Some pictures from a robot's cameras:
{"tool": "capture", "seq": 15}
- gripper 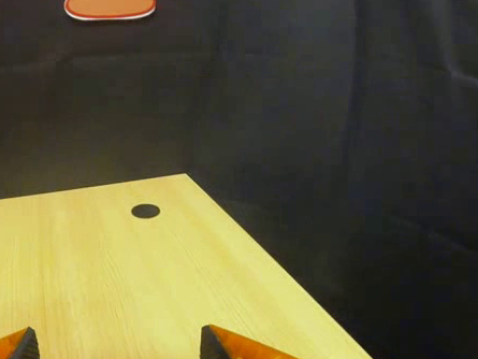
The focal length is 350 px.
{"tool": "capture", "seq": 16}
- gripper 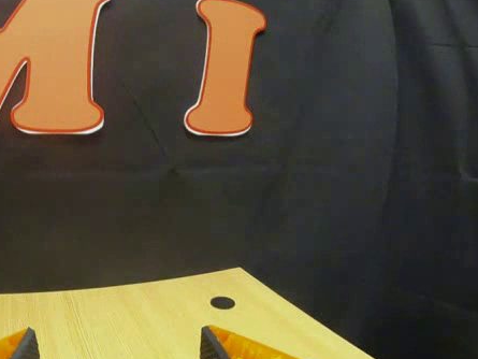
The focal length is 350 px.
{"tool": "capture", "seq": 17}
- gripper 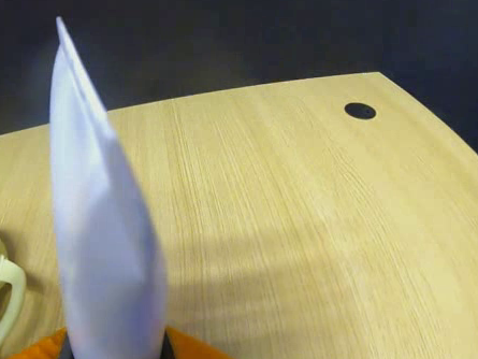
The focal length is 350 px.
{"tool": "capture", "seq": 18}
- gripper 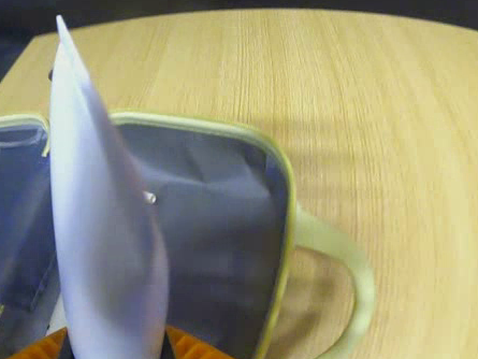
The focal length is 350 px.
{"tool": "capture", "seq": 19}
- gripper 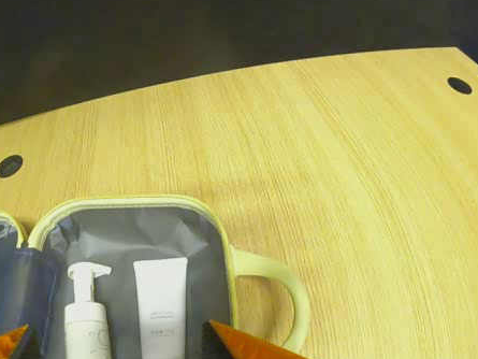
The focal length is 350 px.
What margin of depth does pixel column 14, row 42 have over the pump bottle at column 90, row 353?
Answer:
11.5 cm
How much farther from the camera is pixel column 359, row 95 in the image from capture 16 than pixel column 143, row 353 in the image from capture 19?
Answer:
59.7 cm
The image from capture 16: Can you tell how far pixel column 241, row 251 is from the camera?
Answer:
82.2 cm
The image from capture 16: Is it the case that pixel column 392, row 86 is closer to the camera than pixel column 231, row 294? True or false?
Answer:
false
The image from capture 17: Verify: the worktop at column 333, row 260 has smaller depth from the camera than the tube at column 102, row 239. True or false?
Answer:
false
